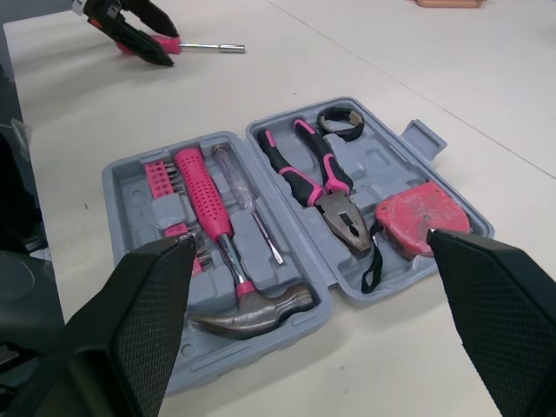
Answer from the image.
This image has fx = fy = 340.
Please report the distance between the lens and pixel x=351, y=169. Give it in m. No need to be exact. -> roughly 0.29 m
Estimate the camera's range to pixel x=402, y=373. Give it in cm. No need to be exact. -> roughly 20 cm
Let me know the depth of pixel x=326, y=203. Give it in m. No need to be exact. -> roughly 0.27 m
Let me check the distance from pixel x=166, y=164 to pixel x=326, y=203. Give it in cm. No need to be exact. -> roughly 15 cm
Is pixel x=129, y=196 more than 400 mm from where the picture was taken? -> nope
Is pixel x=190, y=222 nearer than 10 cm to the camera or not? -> nope
